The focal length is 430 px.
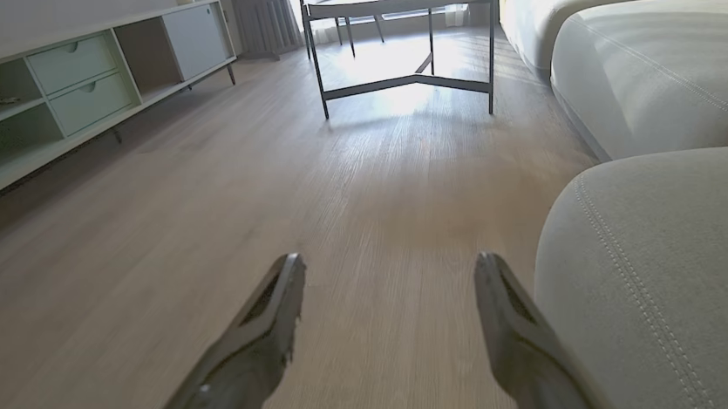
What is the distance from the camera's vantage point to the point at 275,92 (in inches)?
92.51

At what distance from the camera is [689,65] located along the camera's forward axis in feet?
2.228

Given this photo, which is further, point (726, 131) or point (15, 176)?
point (15, 176)

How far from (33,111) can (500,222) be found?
5.190 feet

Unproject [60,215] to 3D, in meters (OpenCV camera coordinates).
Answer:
(-0.990, 0.036, 1.438)

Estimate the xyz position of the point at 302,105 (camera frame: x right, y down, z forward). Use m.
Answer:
(-0.294, -0.476, 2.057)

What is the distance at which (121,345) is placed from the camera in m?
0.860

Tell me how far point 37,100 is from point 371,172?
1145 millimetres

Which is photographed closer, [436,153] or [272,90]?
[436,153]

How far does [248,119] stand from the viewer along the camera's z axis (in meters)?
1.994

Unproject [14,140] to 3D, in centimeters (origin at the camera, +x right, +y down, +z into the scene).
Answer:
(-126.4, -23.1, 158.2)

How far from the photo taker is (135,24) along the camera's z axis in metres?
1.986

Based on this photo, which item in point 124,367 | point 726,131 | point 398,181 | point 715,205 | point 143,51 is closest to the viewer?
point 715,205

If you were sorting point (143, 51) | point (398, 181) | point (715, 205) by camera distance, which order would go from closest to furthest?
point (715, 205) < point (398, 181) < point (143, 51)

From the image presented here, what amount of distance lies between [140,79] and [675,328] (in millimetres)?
2332

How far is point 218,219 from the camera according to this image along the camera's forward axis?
122.9cm

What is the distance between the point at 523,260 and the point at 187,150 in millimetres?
1424

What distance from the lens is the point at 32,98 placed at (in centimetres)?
147.0

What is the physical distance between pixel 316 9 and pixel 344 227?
934mm

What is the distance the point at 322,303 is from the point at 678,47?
83.5 centimetres

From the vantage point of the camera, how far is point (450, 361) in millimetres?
682

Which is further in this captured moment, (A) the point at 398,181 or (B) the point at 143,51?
(B) the point at 143,51

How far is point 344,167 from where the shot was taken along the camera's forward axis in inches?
54.37
